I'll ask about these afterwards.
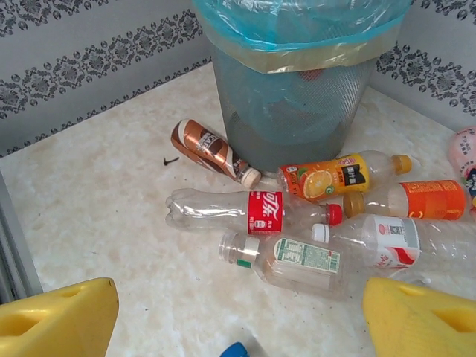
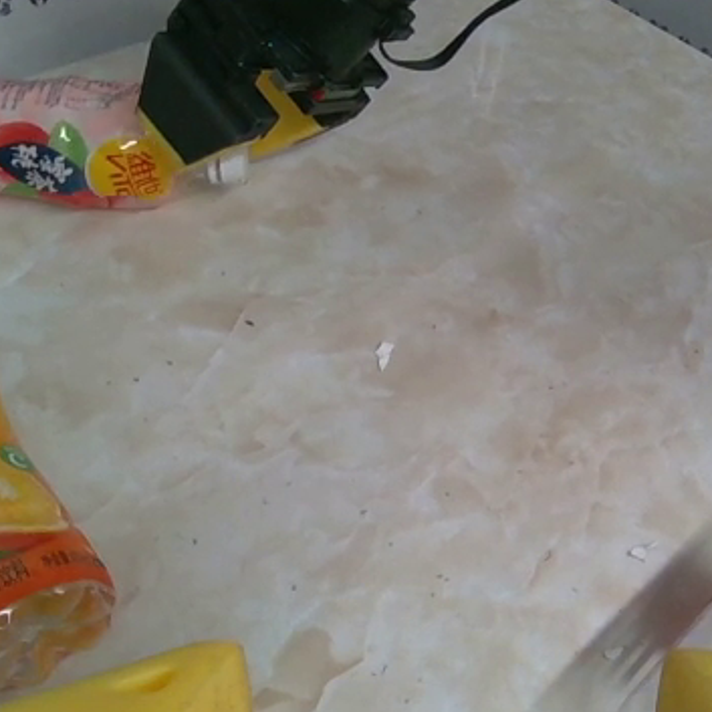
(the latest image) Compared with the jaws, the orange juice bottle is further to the left in the image.
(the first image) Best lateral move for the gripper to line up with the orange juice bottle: right.
